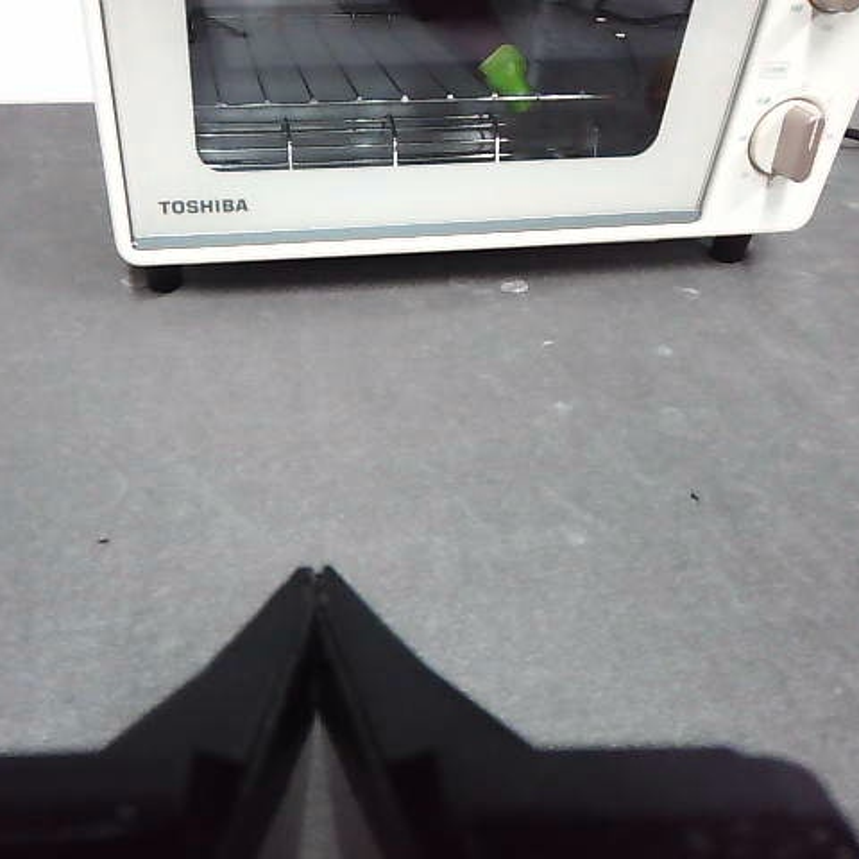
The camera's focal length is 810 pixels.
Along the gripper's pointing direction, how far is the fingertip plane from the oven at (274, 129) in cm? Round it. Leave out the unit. 29
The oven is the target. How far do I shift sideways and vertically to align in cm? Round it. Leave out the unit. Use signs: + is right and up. -2, 7
